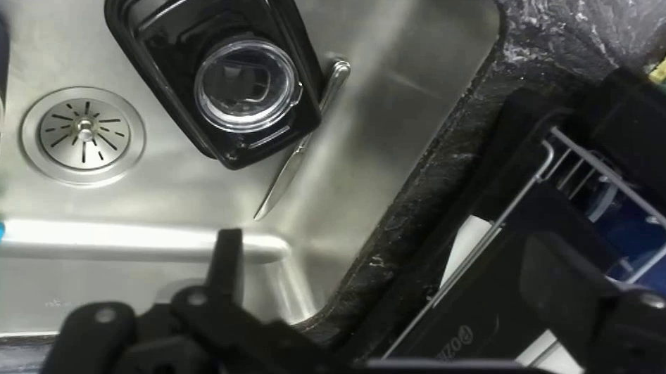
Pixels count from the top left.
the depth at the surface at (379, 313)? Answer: Its depth is about 56.8cm.
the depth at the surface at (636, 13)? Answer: Its depth is about 43.1cm.
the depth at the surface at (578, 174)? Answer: Its depth is about 39.9cm.
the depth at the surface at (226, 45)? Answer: Its depth is about 39.6cm.
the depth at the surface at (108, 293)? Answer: Its depth is about 53.7cm.
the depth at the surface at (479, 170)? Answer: Its depth is about 46.9cm.
